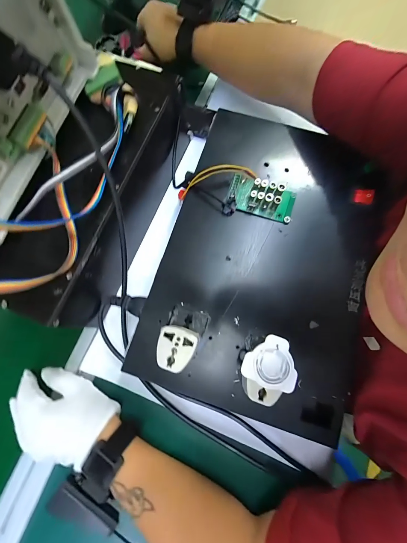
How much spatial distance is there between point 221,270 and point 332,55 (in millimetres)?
408

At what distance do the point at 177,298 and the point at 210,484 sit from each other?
376 millimetres

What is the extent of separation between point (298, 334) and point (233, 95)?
1.261 feet

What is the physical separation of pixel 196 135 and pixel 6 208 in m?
0.273

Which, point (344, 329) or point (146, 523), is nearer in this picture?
point (146, 523)

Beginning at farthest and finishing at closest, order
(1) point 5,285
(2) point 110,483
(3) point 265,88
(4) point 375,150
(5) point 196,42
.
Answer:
(3) point 265,88, (5) point 196,42, (4) point 375,150, (2) point 110,483, (1) point 5,285

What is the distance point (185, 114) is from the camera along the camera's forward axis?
1.186 feet

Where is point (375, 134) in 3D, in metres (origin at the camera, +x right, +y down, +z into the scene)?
(0.184, -0.146, 0.262)

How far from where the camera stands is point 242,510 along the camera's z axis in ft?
0.828

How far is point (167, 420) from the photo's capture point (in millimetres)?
300

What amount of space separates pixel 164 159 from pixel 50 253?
185 millimetres

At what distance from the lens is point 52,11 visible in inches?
8.48

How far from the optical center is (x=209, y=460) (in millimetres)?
281

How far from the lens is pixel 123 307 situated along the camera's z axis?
0.291 metres

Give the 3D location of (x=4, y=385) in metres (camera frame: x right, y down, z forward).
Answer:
(-0.364, 0.209, 0.448)

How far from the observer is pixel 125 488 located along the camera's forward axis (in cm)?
23.4

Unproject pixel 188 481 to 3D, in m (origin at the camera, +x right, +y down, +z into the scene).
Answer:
(-0.015, 0.220, 0.257)

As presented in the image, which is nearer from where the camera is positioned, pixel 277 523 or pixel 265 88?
pixel 277 523

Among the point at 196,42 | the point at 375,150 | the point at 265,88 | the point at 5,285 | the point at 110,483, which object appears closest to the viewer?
the point at 5,285

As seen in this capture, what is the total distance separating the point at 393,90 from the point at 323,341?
1.017 ft

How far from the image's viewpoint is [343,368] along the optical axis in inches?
13.55

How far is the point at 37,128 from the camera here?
8.87 inches
